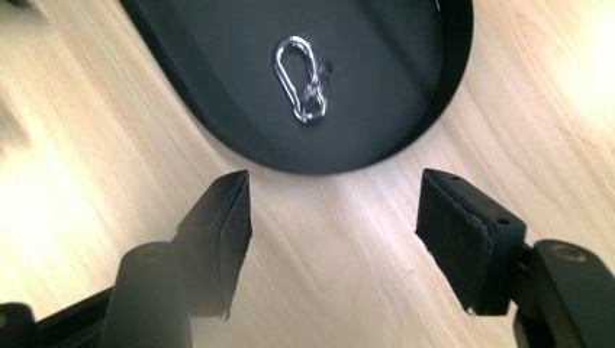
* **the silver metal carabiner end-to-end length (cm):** 5.0
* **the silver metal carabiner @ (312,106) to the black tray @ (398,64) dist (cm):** 5.6
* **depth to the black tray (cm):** 18.3
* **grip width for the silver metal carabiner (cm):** 2.2
